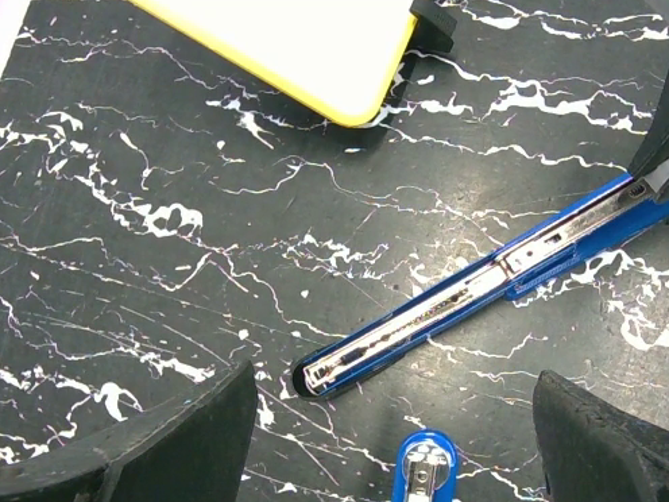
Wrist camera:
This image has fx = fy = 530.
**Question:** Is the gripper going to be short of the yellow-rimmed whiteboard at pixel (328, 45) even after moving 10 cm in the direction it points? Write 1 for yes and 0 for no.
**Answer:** 1

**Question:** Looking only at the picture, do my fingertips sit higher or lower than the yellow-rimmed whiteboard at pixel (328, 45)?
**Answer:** lower

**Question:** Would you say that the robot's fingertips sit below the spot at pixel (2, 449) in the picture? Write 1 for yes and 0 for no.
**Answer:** 0

